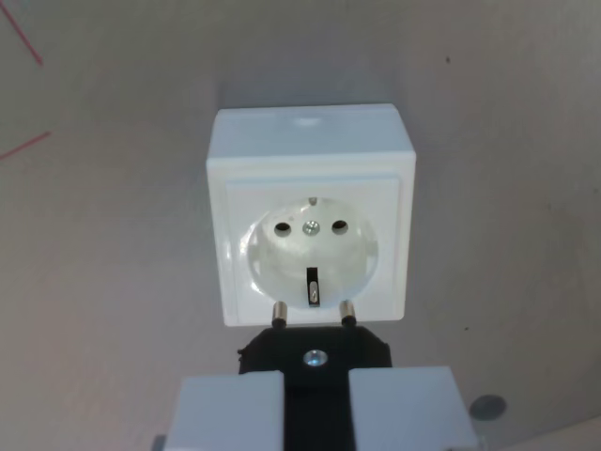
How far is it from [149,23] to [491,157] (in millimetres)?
131

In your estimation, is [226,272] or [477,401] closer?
[226,272]

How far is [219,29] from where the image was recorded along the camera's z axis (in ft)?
0.621

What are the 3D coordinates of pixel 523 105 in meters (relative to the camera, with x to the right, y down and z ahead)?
(0.079, -0.045, 0.206)

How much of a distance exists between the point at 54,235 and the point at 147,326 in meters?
0.055

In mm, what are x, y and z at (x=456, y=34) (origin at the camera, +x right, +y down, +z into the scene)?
(52, -66, 194)

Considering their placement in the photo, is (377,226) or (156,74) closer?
(377,226)

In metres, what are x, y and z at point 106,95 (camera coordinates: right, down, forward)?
(-0.068, -0.047, 0.198)

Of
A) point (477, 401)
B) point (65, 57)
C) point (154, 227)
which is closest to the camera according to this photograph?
point (65, 57)

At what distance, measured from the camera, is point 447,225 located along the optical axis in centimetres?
22.8

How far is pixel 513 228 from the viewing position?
0.756 ft

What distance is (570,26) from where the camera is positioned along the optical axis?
0.637 feet

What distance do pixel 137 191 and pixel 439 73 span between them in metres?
0.118

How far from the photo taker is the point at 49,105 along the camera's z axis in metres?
0.199

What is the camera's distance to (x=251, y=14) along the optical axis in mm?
188

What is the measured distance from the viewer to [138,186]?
21.5 centimetres

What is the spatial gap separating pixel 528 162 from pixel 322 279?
0.093 m

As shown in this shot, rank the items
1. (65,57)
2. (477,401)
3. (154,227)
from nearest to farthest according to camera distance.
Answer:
(65,57)
(154,227)
(477,401)

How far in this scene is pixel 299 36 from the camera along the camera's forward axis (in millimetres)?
191

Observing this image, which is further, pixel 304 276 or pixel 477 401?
pixel 477 401

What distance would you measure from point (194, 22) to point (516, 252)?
0.154 meters

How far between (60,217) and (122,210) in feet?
0.079

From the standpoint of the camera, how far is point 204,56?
0.635 feet
